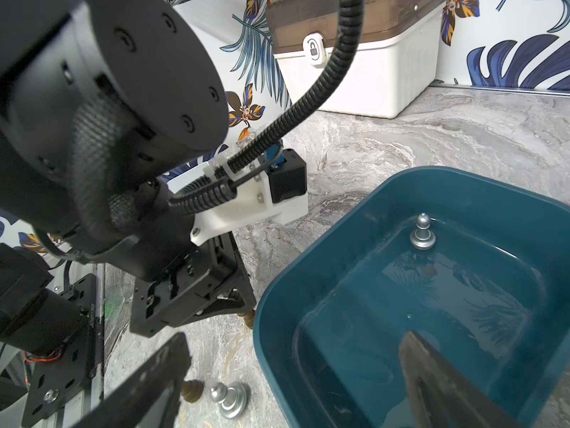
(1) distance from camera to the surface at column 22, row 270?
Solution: 28.9 cm
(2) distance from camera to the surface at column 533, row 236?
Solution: 19.4 cm
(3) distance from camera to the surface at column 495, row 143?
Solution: 32.8 cm
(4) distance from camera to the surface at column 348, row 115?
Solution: 52.5 cm
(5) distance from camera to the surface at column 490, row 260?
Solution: 22.2 cm
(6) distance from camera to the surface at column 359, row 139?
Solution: 44.9 cm
